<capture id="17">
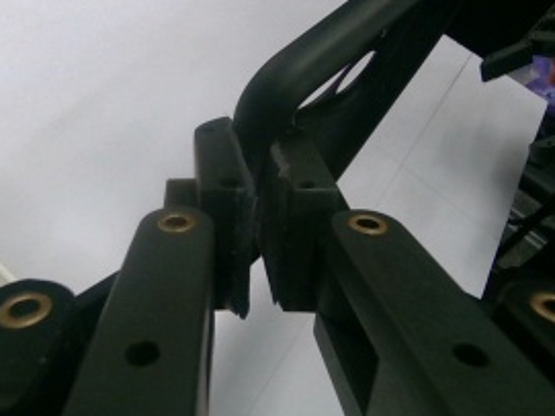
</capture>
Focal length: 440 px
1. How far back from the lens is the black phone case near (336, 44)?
The depth is 104 millimetres.
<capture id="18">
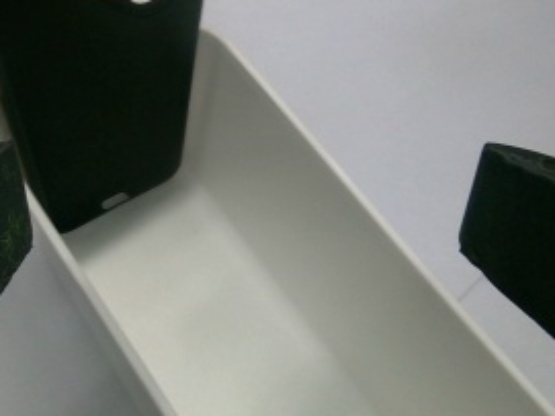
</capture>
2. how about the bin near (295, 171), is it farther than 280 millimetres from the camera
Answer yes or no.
No.
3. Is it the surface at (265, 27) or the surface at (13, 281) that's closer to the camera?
I'd say the surface at (13, 281).
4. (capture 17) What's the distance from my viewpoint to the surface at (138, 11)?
I'd say 401 millimetres.
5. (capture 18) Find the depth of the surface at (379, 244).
Looks like 161 millimetres.
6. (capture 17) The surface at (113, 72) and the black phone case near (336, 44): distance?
Straight line: 301 millimetres.
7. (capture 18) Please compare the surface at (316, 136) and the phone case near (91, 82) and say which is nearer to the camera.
The phone case near (91, 82) is in front.
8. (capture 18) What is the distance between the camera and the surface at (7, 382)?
Maybe 176 millimetres.
